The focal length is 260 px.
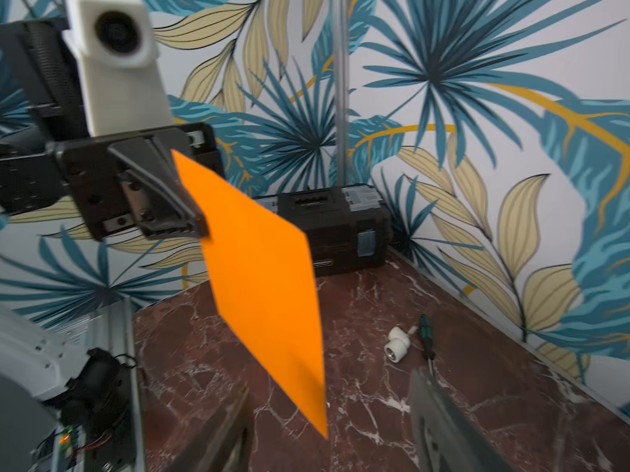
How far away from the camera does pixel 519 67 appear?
17.07 inches

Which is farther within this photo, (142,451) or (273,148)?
(273,148)

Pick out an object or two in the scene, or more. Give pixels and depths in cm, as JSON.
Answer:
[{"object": "white pipe fitting", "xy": [396, 346], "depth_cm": 55.7}, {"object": "toolbox", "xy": [328, 225], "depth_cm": 67.5}, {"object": "screwdriver", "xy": [426, 335], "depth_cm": 57.7}]

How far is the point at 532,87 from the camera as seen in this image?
0.43 meters

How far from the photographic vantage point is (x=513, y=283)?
22.45 inches

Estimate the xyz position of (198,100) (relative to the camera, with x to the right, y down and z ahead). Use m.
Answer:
(-0.275, -0.303, 0.648)

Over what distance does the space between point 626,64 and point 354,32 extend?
1.902 feet

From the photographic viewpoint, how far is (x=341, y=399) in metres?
0.52

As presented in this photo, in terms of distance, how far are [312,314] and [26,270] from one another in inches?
33.06

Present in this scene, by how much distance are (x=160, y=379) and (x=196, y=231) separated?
573 mm

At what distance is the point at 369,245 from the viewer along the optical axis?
2.352 feet

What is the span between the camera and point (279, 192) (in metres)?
0.89

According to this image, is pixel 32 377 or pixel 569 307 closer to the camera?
pixel 32 377

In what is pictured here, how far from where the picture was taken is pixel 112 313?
736 millimetres

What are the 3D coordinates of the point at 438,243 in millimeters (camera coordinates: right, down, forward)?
(343, 19, 713)

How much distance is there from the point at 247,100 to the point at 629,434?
1.01m

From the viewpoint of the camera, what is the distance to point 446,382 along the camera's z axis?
52.2 cm

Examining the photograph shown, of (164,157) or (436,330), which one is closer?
(164,157)
